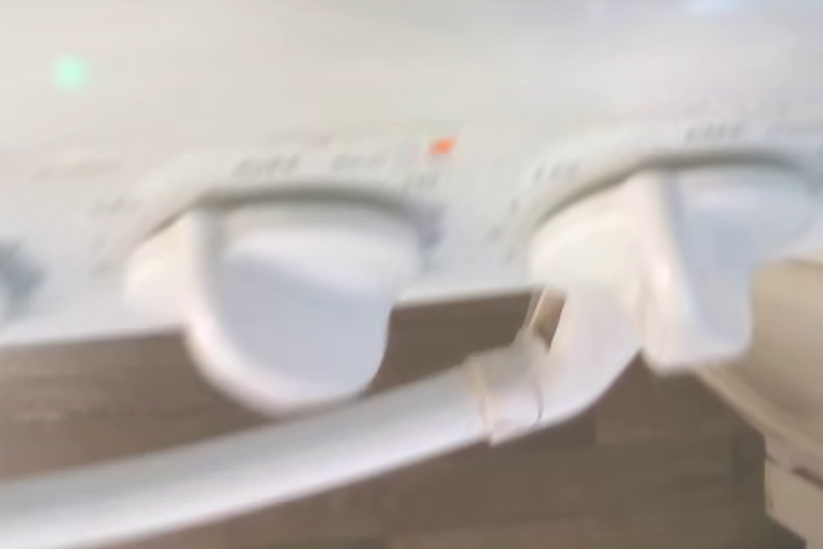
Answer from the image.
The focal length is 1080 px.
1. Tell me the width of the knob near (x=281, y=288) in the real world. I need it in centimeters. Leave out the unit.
4.5
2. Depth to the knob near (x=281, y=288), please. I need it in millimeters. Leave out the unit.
171
